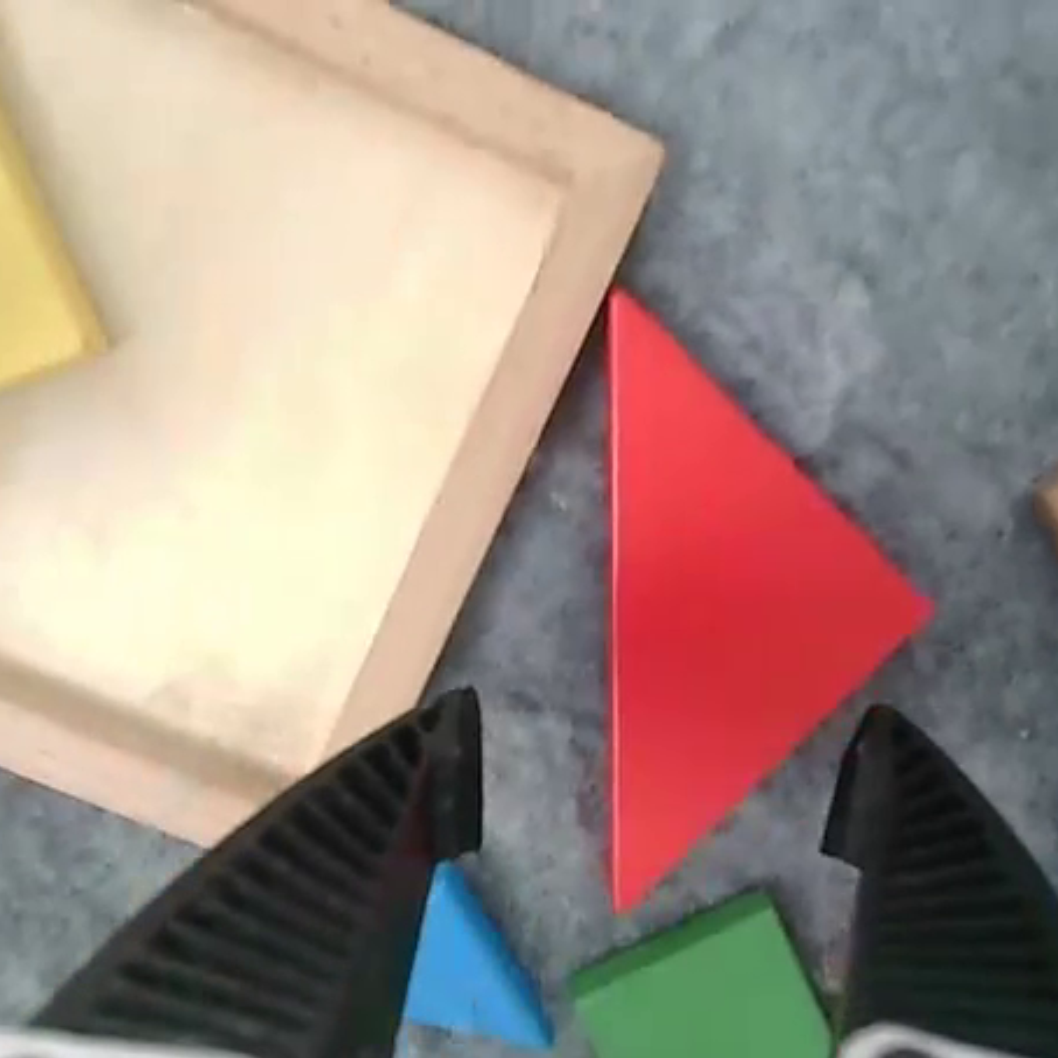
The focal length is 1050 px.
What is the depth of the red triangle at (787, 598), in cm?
15.8
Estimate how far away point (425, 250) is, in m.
0.157
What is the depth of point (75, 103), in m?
0.153
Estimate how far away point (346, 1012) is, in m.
0.082
